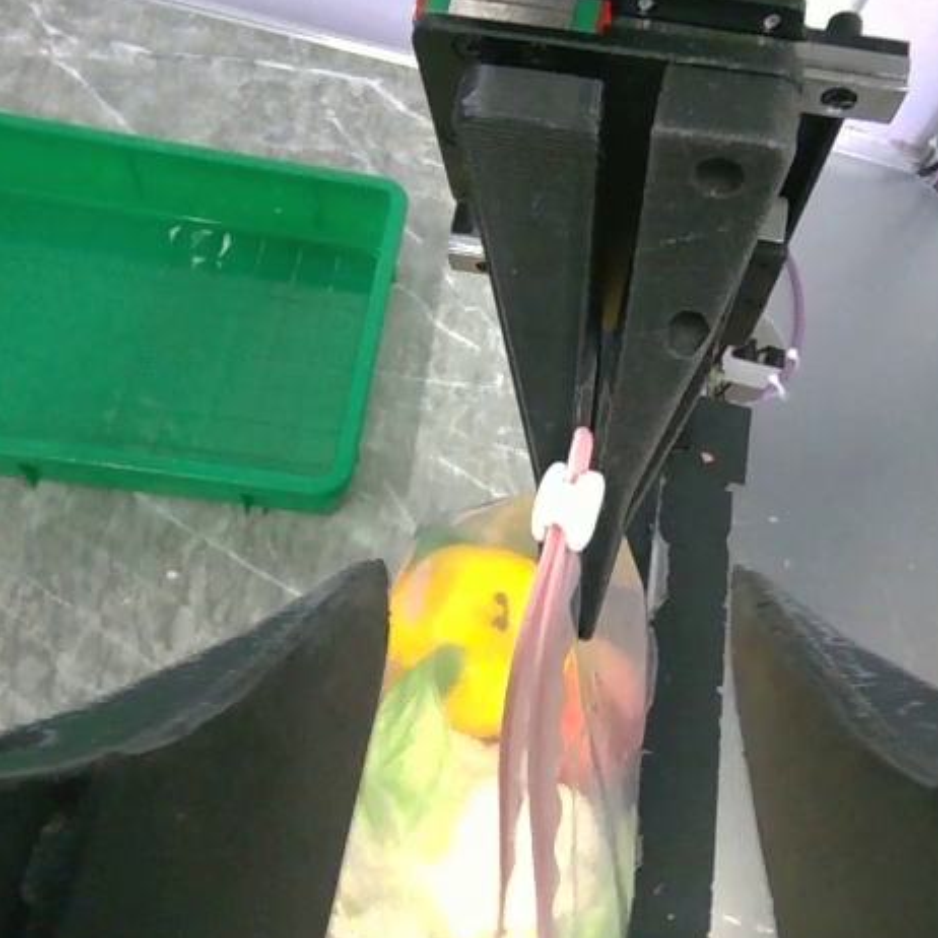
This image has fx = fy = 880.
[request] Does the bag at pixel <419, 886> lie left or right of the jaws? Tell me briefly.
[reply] Relative to my fingers, the bag at pixel <419, 886> is on my left.
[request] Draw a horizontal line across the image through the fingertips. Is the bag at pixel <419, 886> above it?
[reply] No.
